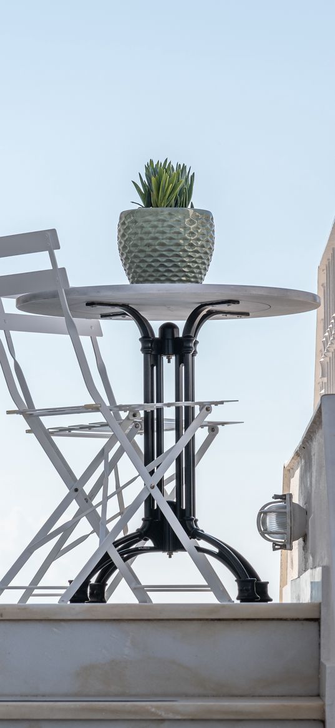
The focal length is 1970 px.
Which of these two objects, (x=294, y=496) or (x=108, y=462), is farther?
(x=294, y=496)

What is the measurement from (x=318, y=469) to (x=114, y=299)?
1433 millimetres

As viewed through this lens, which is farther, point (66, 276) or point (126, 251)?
point (126, 251)

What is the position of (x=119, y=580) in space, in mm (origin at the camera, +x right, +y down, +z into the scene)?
(-173, 776, 7070)

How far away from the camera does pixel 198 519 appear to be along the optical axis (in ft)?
22.0

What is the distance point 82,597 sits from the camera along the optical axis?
587cm

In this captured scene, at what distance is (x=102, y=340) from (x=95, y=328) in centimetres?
36

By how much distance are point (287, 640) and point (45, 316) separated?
3244 millimetres

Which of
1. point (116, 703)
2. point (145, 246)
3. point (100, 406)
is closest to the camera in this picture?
point (116, 703)

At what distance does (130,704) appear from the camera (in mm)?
4191

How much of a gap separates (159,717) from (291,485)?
391 cm

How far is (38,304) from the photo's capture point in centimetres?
659

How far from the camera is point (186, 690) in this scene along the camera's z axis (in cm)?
440

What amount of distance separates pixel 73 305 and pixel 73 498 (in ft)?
2.08

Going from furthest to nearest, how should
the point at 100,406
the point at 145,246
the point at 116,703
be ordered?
the point at 145,246 > the point at 100,406 > the point at 116,703

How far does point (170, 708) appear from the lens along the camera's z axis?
4164 millimetres

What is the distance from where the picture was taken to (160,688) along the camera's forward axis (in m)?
4.43

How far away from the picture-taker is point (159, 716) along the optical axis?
4164 mm

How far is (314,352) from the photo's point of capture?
10836mm

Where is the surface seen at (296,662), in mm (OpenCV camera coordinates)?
(287, 662, 4367)

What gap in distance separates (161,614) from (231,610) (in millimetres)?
160

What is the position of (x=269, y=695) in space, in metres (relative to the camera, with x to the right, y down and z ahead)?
(0.23, 0.74, 4.38)
